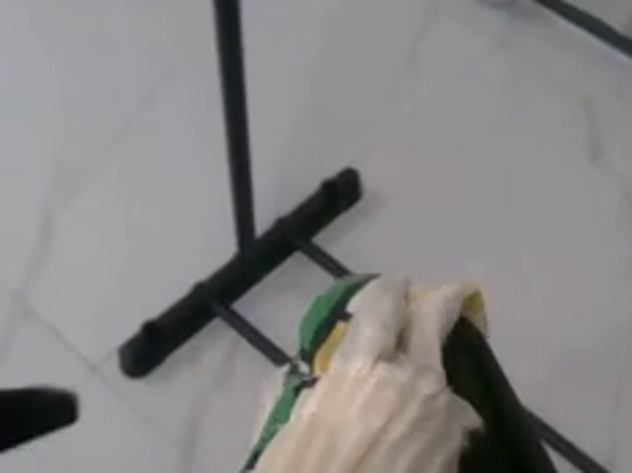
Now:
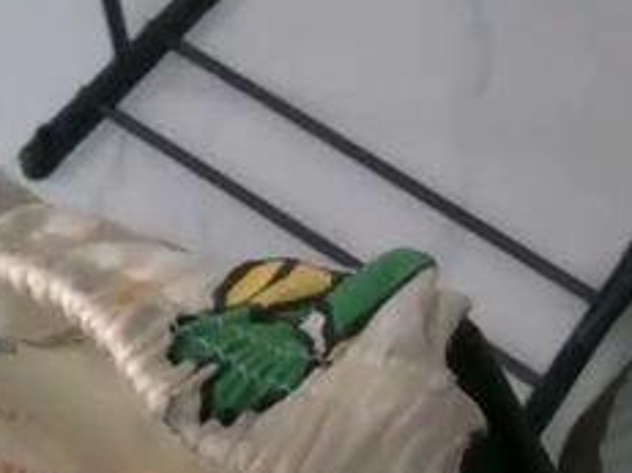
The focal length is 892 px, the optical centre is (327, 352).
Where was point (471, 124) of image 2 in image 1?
[624, 369]
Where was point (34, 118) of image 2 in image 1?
[142, 313]
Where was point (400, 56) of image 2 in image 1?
[549, 282]
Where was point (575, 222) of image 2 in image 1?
out of view
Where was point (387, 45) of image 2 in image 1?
[534, 269]
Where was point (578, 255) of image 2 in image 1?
out of view
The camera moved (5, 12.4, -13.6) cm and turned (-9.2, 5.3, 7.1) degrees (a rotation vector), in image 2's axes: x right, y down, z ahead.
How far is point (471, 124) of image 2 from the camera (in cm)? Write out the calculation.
In image 1: (624, 369)
Lens distortion: small
Corrected for the turn = (624, 369) rotated by (9.2, -5.3, -7.1) degrees = (529, 195)
Shift in y = 195 - 124 = 71 px
Pixels from centre = 195 - 352 = -157 px
Depth = (focal length * move down - pixels from centre * move ahead) / shift = (892 * 12.4 - (-157) * (-13.6)) / 71 = (11060.8 - 2135.2) / 71 = 8925.6 / 71 = 125.7 cm
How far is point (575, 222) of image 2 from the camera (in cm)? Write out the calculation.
In image 1: out of view, so can't triangulate
Depth: about 119.6 cm
